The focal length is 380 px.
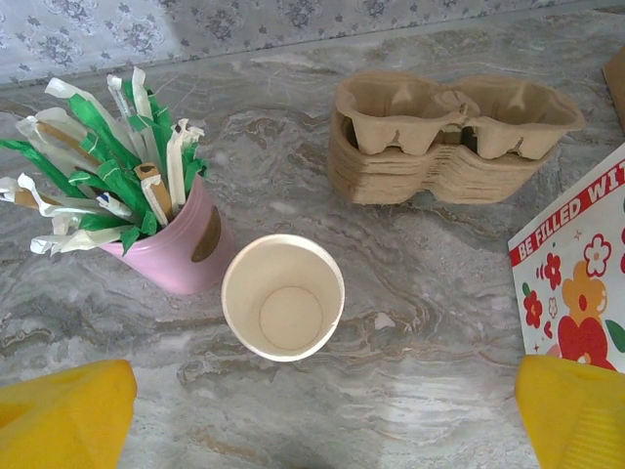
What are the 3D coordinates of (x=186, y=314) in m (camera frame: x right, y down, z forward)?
(-0.146, 0.088, 0.425)

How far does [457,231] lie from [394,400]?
0.676 ft

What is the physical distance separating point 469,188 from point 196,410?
36.0 cm

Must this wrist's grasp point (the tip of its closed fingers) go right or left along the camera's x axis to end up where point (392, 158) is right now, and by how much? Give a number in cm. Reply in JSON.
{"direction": "right", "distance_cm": 6.6}

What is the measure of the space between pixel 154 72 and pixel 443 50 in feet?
1.409

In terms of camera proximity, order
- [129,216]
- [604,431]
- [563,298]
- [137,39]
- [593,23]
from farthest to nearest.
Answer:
[593,23] → [137,39] → [563,298] → [129,216] → [604,431]

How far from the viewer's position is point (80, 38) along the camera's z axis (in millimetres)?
524

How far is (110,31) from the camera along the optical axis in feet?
1.717

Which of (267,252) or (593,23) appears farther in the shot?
(593,23)

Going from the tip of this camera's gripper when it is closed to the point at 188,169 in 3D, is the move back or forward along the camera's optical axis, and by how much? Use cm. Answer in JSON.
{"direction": "forward", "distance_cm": 18.2}

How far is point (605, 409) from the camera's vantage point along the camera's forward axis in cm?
6.5

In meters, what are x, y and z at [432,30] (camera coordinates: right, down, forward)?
(0.177, -0.315, 0.586)

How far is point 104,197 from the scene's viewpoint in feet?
0.782

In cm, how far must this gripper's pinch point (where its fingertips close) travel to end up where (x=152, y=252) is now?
25.9

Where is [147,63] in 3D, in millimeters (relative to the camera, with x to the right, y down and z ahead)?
(-255, -258, 573)

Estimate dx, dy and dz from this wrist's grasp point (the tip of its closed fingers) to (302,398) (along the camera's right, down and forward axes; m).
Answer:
(-0.017, 0.132, 0.298)

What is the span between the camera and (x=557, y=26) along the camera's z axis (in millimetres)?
580

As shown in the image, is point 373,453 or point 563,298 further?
point 373,453

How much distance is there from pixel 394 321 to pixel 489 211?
18.3 centimetres

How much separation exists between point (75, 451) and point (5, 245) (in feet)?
1.673

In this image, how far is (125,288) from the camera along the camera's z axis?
0.437m

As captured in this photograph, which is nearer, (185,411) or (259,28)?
(185,411)

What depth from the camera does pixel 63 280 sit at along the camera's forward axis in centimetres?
44.2

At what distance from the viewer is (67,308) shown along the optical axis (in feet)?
1.410

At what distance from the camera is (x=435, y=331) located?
1.356ft

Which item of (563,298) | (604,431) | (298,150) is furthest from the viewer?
(298,150)

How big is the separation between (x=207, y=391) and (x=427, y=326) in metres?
0.242
